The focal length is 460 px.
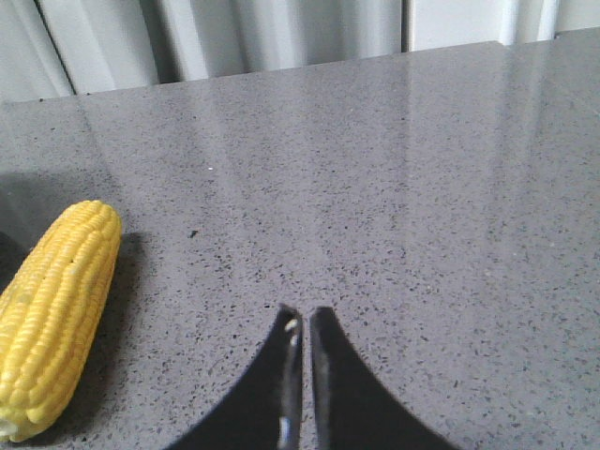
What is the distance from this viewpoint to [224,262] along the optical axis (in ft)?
1.004

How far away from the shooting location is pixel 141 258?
32.0 cm

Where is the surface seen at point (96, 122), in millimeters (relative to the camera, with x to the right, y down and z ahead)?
(-241, -108, 536)

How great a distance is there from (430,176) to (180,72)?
0.412 metres

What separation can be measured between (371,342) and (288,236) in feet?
0.349

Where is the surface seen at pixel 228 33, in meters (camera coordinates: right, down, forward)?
(-0.101, -0.244, 0.618)

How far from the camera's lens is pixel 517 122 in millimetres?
418

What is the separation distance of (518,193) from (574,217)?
40mm

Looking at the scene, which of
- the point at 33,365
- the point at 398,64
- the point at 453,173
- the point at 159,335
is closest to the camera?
the point at 33,365

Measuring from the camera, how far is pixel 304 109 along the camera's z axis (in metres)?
0.500

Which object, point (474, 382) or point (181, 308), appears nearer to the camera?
point (474, 382)

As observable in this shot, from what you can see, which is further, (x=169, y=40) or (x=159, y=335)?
(x=169, y=40)

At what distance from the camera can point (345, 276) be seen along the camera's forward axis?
28.2 centimetres

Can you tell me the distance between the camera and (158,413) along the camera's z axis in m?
0.221

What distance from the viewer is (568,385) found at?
0.685ft

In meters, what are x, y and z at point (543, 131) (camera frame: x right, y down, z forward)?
(0.207, -0.072, 0.400)

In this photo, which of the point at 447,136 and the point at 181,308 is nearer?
the point at 181,308

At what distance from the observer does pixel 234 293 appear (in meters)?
0.280

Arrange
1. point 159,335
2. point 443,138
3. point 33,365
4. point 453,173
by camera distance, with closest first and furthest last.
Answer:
1. point 33,365
2. point 159,335
3. point 453,173
4. point 443,138

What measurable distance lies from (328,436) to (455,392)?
0.170 metres

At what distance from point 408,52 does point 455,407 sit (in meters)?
0.517

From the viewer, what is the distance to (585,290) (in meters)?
0.253

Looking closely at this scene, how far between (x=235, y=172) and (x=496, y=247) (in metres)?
0.223
